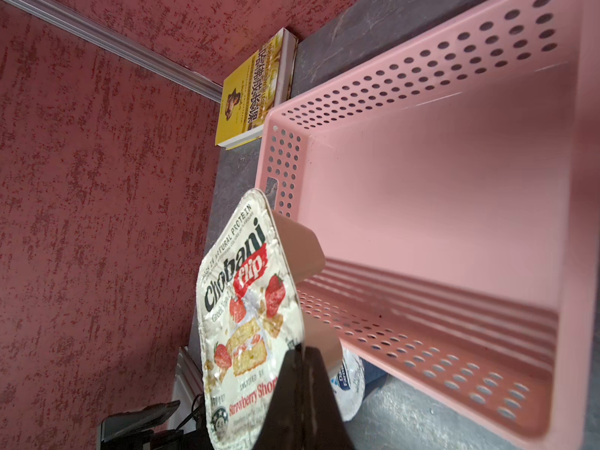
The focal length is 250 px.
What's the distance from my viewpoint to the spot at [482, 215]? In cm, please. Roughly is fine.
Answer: 22 cm
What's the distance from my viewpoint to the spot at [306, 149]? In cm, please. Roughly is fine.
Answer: 42 cm
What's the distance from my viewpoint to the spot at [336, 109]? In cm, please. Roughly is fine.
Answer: 33 cm
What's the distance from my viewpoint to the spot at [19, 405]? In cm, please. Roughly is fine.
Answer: 56 cm
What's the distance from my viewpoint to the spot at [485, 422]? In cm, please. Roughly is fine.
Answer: 15 cm
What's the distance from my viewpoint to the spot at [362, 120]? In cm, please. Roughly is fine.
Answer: 34 cm
